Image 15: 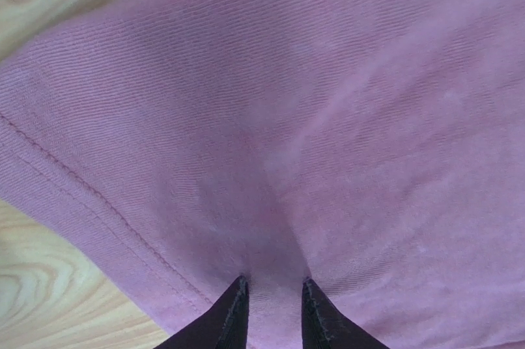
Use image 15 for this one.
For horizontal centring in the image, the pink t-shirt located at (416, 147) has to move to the left.
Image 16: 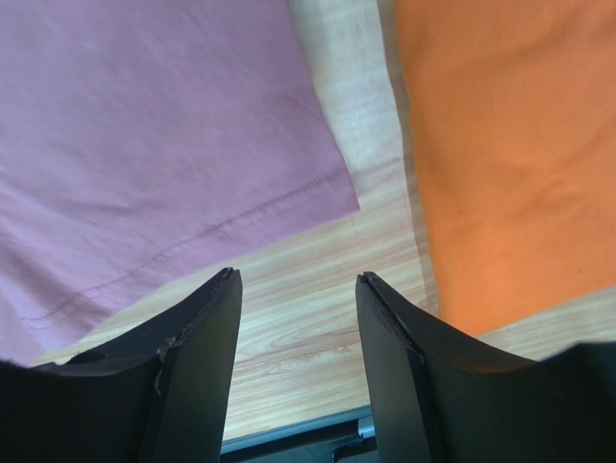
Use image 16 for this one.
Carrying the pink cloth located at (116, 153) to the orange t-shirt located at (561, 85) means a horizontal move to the right in the frame.
